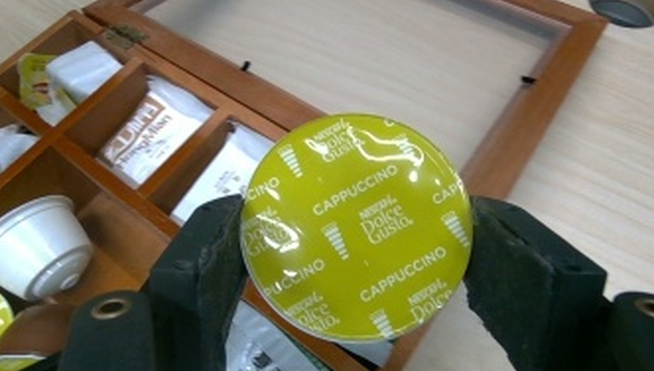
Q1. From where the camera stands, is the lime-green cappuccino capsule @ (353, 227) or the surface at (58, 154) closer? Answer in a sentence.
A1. Comparing the lime-green cappuccino capsule @ (353, 227) and the surface at (58, 154), the smaller distance from the camera belongs to the lime-green cappuccino capsule @ (353, 227).

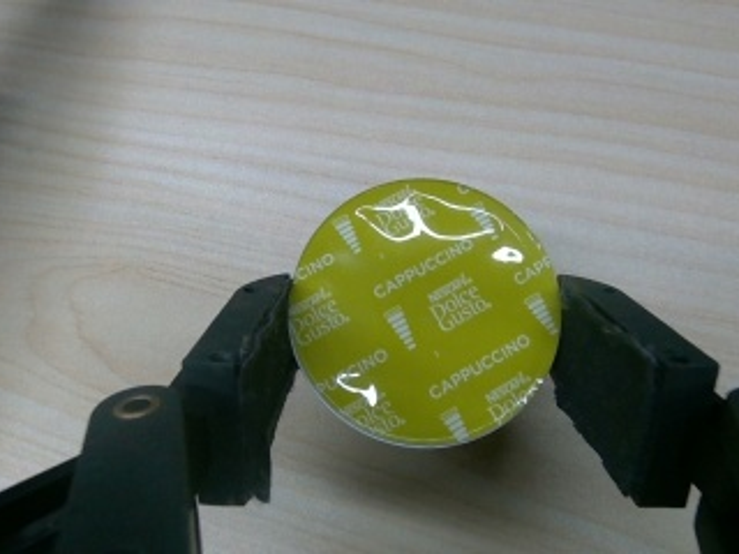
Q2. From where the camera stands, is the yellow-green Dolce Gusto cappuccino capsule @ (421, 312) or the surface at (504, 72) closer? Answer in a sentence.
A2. Comparing the yellow-green Dolce Gusto cappuccino capsule @ (421, 312) and the surface at (504, 72), the smaller distance from the camera belongs to the yellow-green Dolce Gusto cappuccino capsule @ (421, 312).

